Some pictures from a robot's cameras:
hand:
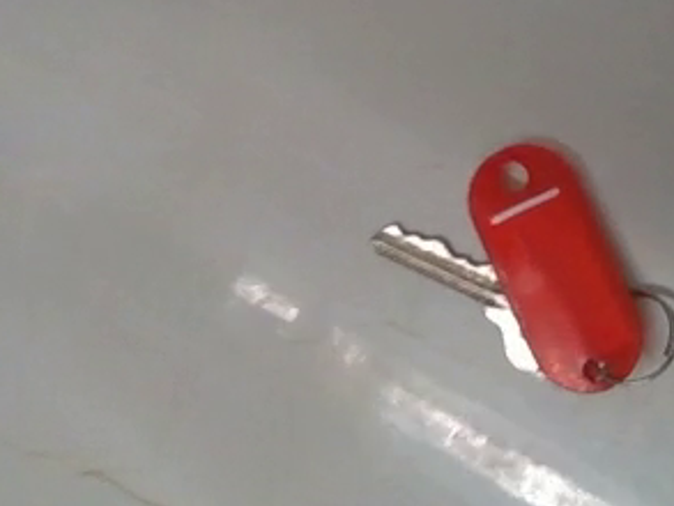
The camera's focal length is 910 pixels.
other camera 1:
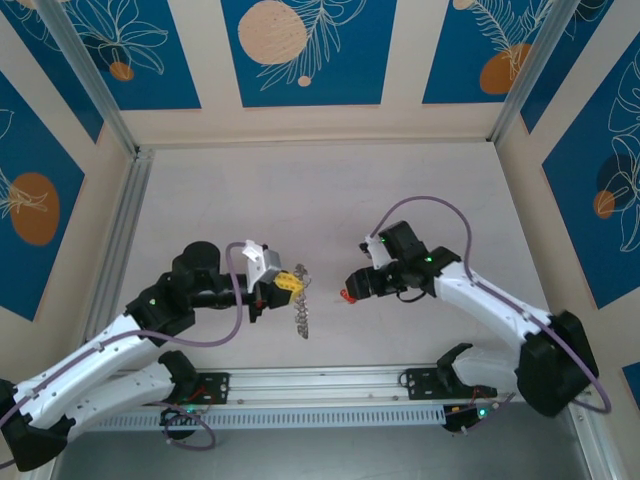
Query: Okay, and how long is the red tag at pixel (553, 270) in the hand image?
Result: 1.9 inches
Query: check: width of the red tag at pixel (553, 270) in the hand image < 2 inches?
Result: yes
